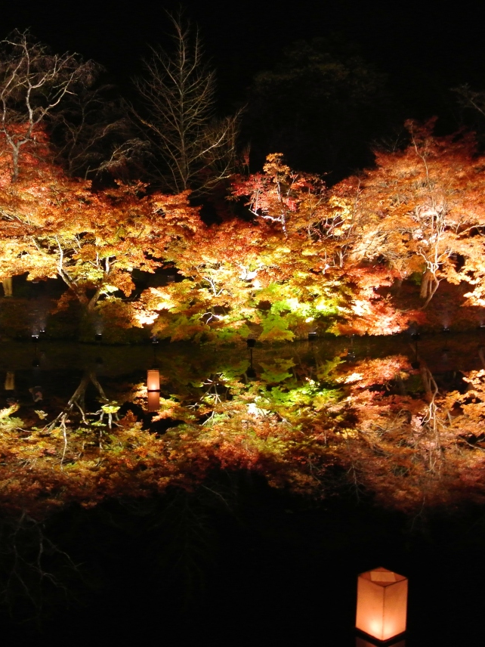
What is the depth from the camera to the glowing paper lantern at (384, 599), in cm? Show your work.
Edge pixels: (381, 567), (381, 641)
True span across the line of sight ≈ 37.1 cm
Apparent span = 641 - 567 = 74 px
Focal length ≈ 650 px
Distance from the camera = focal length * true span / apparent span = 650 * 37.1 / 74 = 325.9 cm
